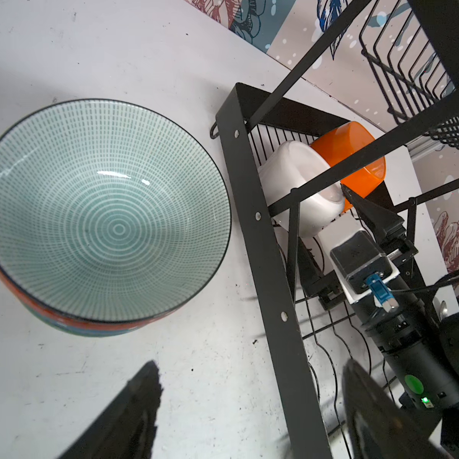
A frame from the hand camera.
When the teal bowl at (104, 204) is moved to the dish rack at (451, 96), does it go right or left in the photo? right
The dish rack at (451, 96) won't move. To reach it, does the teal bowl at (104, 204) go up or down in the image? up
